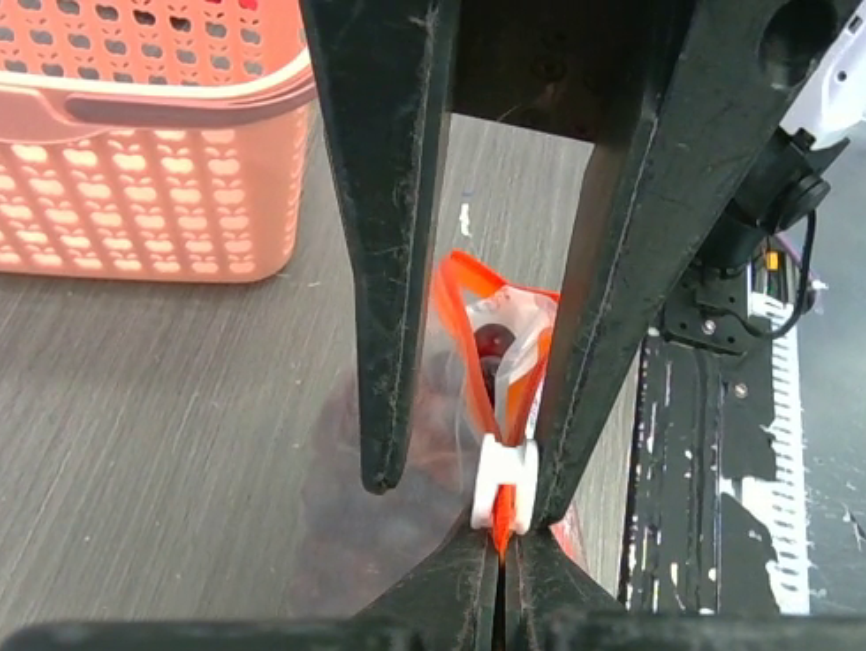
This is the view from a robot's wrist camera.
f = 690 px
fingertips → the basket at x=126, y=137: 30 cm
